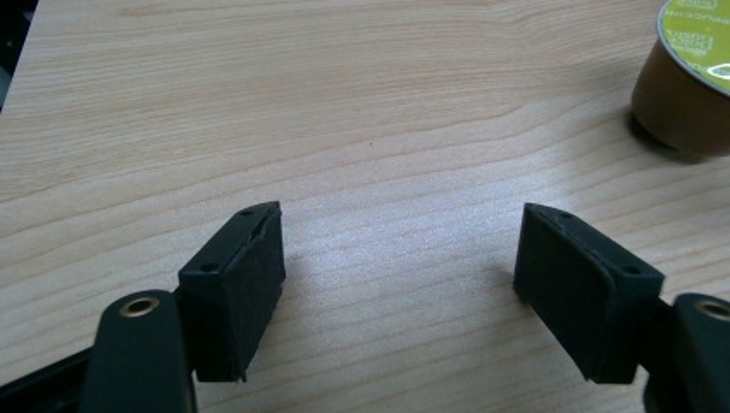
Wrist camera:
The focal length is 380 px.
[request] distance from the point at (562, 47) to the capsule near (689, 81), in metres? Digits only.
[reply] 0.064
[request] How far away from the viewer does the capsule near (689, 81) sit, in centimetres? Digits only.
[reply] 10.4
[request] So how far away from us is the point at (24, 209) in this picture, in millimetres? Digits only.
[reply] 119
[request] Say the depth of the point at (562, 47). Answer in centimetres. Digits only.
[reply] 15.8
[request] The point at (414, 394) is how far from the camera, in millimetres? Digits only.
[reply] 93
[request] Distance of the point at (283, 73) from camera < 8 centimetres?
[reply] no
